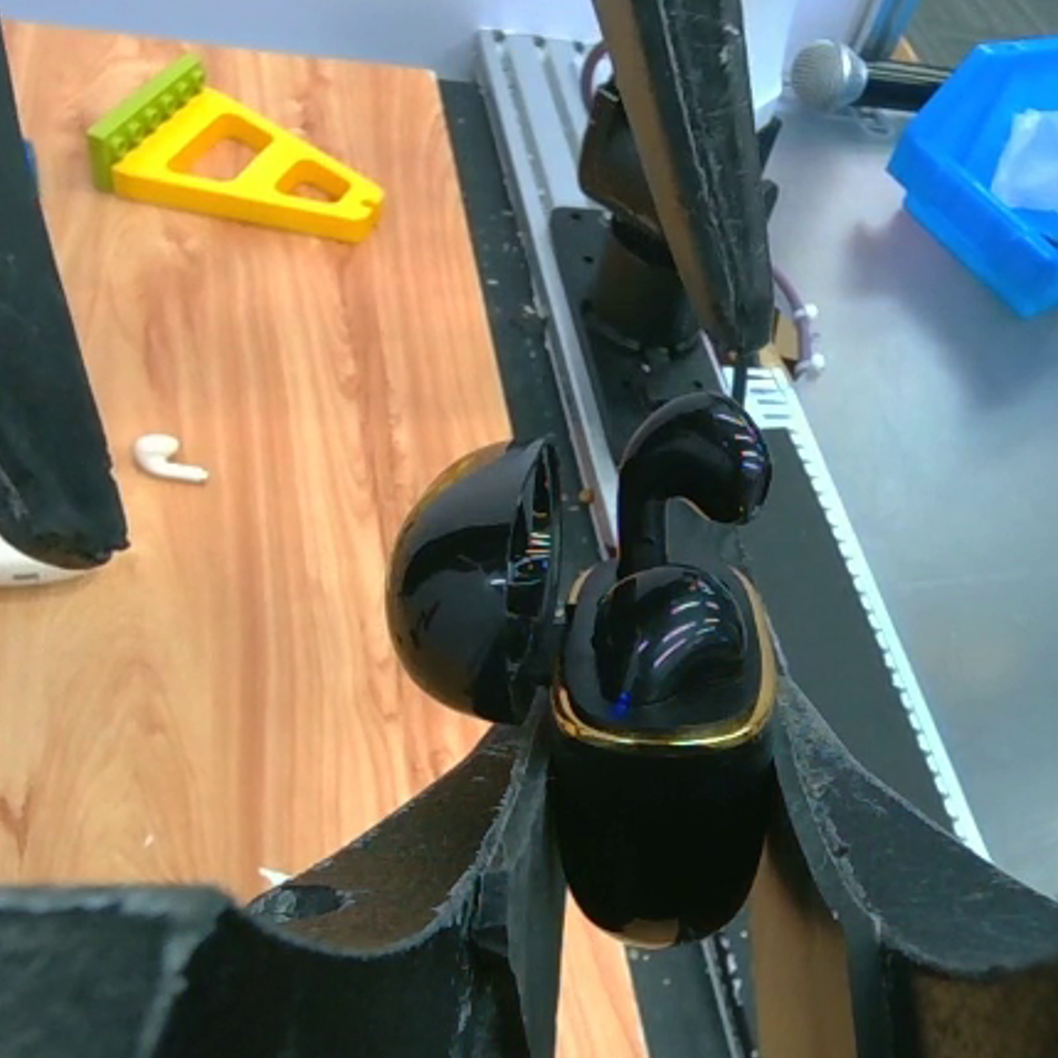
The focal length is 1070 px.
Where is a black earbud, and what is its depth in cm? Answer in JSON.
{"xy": [694, 464], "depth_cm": 12.5}
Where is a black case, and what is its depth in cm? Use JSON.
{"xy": [657, 787], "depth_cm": 9.6}
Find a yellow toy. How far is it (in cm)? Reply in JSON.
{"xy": [240, 166], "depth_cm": 59.3}
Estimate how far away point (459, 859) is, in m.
0.085
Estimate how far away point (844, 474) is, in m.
0.578
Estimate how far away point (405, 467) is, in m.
0.500
